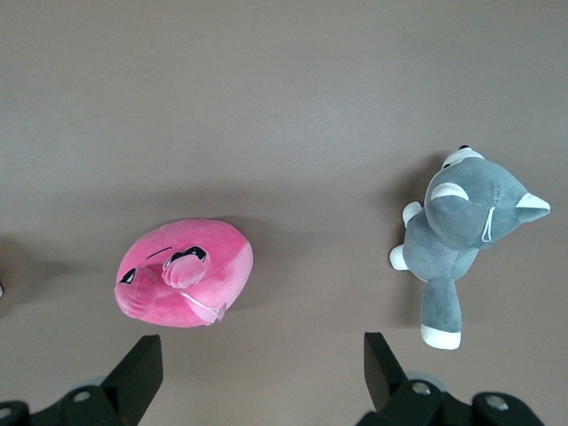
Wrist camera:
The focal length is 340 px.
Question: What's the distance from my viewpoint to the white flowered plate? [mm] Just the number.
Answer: not in this picture

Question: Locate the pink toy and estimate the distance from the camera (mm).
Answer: (187,274), 365 mm

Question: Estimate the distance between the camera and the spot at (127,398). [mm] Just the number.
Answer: 118

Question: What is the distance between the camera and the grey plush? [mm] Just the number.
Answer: 427

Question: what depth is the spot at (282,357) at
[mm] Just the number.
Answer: 588

